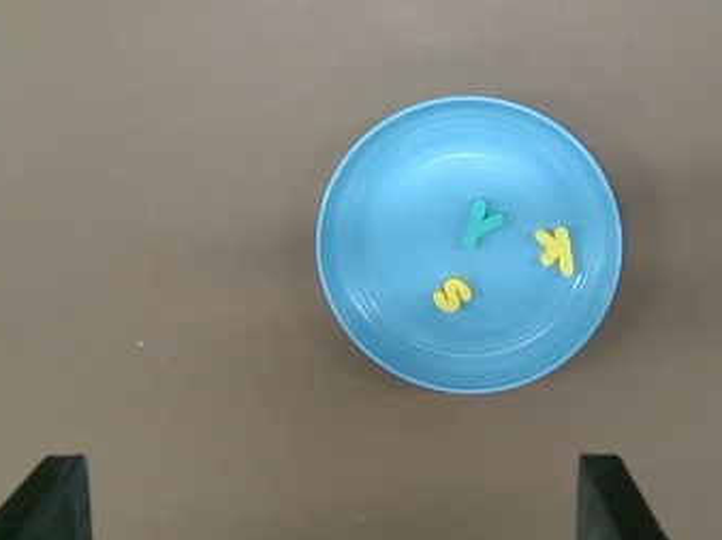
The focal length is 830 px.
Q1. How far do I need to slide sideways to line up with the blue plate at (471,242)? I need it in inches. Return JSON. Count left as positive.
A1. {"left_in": -2.5}

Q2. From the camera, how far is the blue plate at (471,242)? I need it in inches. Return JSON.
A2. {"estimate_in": 21.7}

